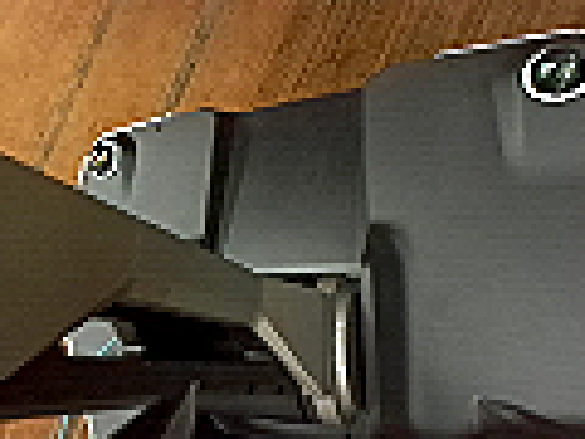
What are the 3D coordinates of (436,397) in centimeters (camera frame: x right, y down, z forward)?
(11.6, 14.4, 36.3)

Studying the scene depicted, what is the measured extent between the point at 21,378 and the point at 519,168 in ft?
1.327

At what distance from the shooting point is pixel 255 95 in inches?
34.19

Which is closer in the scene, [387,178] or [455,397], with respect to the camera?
[455,397]

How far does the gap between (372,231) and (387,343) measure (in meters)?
0.104

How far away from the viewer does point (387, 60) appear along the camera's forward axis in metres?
0.769

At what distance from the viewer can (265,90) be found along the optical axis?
2.825ft

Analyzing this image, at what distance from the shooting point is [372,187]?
44.0 cm

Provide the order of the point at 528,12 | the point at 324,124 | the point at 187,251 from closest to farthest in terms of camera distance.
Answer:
the point at 187,251
the point at 324,124
the point at 528,12

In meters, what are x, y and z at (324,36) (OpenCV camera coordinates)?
(0.058, -0.340, 0.821)

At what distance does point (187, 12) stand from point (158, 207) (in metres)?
0.601

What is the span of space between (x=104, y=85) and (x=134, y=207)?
0.611 meters

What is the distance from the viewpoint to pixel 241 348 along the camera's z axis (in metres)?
0.314

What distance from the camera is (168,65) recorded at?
37.59 inches

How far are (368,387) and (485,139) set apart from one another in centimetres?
25.0

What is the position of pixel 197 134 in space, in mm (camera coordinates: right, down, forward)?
(-122, -110, 559)

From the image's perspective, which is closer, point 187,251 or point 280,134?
point 187,251

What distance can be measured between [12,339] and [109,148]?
0.510 meters

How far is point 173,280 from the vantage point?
0.652ft

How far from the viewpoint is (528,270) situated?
1.243 feet

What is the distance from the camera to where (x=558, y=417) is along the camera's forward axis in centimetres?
33.9

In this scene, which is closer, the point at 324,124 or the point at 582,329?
the point at 582,329

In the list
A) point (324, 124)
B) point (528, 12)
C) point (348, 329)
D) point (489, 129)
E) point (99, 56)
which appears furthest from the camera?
point (99, 56)
